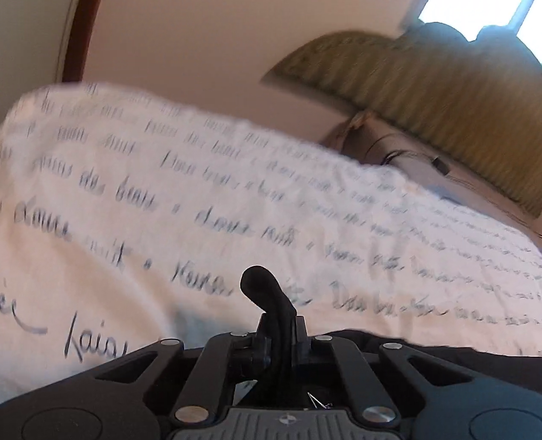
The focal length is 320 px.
The spot at pixel (273, 231) is it farther from camera than the spot at pixel (297, 97)? Yes or no?
no

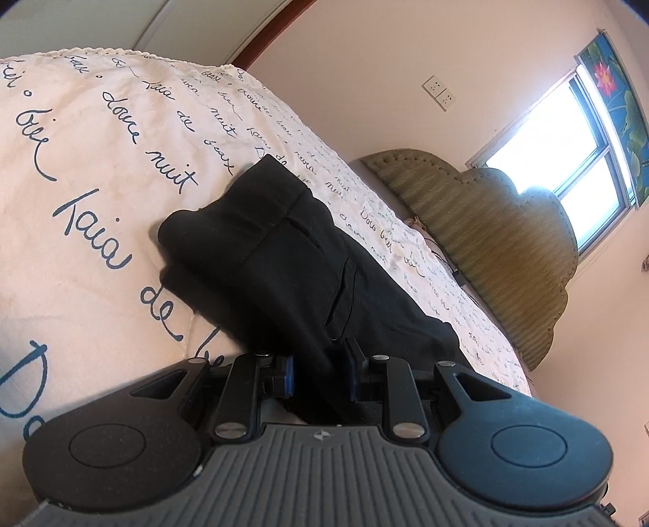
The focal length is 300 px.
The spot at pixel (234, 141) is it farther from camera than the spot at pixel (306, 54)? Yes or no?
no

